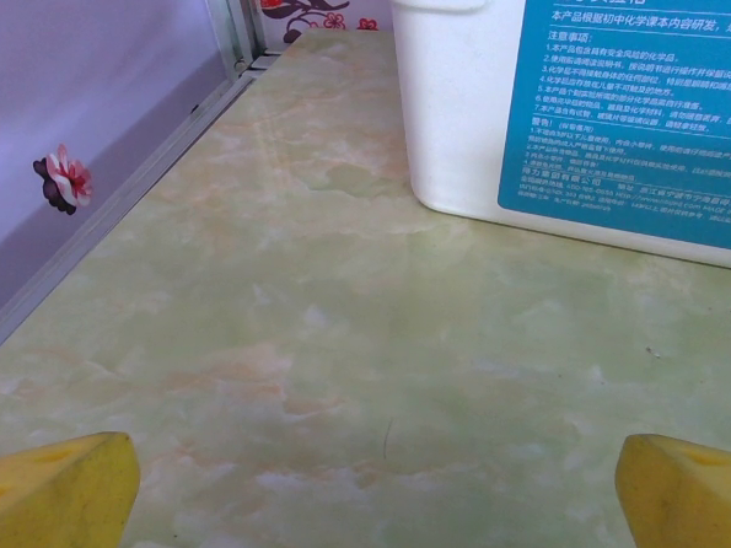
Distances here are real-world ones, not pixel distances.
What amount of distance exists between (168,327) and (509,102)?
0.171m

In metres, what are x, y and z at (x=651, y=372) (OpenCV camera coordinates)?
(0.108, 0.037, 0.180)

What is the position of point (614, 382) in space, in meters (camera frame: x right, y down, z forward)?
(0.094, 0.041, 0.179)

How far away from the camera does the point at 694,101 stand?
160 millimetres

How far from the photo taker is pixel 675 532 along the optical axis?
7.7cm

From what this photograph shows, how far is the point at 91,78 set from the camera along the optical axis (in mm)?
328

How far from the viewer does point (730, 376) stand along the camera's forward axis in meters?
0.177

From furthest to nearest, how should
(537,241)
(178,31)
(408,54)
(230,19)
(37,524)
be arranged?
1. (230,19)
2. (178,31)
3. (537,241)
4. (408,54)
5. (37,524)

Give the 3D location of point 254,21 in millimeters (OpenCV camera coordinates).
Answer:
(-103, -236, 451)

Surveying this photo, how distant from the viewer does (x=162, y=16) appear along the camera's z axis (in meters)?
0.379

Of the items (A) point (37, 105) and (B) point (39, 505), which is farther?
(A) point (37, 105)

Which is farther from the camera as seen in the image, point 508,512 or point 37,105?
point 37,105

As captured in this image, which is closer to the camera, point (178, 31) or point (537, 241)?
point (537, 241)

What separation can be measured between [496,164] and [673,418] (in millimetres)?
119

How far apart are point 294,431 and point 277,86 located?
0.919 ft

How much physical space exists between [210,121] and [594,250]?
0.281 m

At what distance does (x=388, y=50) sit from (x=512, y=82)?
0.245 m

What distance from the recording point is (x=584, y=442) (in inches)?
6.48

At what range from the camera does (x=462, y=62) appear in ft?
0.591

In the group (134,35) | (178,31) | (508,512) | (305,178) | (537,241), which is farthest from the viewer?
(178,31)

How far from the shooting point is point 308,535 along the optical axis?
151mm

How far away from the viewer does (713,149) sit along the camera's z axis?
0.556 feet

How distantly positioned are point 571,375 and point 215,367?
14.1cm
